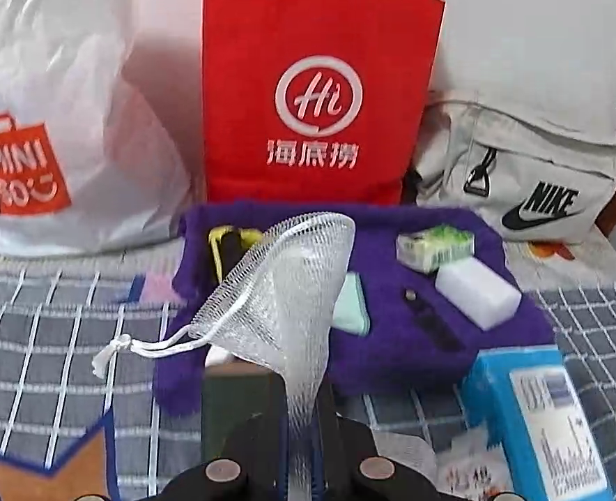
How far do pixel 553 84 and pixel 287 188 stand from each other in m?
0.451

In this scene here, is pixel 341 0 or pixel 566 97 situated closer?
pixel 341 0

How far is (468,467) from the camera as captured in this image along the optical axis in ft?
0.874

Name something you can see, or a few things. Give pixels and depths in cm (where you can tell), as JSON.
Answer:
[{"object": "grey Nike pouch", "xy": [525, 183], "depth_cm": 47.2}, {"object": "blue box", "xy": [539, 435], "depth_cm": 25.7}, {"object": "white mesh net bag", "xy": [281, 281]}, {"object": "white Miniso bag", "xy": [44, 107], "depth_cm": 27.1}, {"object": "purple fuzzy cloth", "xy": [392, 351]}, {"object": "green-and-white packet", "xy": [434, 246], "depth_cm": 41.9}]

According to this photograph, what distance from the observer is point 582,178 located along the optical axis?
48.9cm

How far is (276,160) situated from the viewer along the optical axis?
1.447ft

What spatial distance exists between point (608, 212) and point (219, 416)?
79.8 centimetres

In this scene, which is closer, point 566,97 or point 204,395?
point 204,395

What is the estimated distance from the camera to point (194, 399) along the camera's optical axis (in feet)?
0.964

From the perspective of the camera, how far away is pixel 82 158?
0.308 meters

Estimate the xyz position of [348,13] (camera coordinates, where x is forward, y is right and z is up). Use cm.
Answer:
(34.5, 3.7, 21.5)

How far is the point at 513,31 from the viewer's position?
48.6 centimetres

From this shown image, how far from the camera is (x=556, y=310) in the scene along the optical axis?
0.440 meters

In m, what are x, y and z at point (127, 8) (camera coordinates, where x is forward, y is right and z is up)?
(0.280, -0.140, 0.194)

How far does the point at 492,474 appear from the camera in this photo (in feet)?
0.830

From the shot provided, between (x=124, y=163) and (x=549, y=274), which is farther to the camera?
(x=549, y=274)

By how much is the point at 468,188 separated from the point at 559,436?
1.012ft

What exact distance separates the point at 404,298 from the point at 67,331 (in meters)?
0.323
